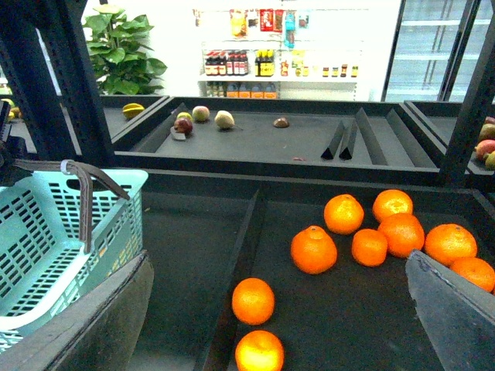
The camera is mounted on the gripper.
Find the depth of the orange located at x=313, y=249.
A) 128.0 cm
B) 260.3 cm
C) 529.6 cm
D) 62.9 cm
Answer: D)
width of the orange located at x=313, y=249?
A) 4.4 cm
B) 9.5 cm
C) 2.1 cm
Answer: B)
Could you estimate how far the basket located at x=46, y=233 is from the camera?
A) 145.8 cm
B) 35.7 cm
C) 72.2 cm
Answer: C)
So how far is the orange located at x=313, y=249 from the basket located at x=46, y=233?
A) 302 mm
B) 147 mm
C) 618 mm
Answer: C)
